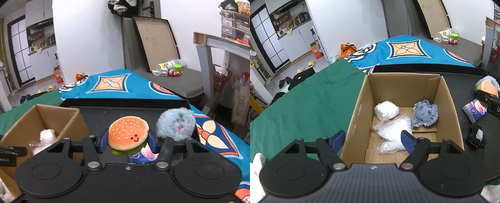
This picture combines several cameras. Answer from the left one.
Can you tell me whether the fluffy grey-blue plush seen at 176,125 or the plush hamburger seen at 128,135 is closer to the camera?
The plush hamburger
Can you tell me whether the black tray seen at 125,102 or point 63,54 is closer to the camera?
The black tray seen at 125,102
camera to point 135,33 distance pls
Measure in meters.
Around 0.665 meters
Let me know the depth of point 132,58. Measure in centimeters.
Around 70.7 centimeters
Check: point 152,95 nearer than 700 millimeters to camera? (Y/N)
Y
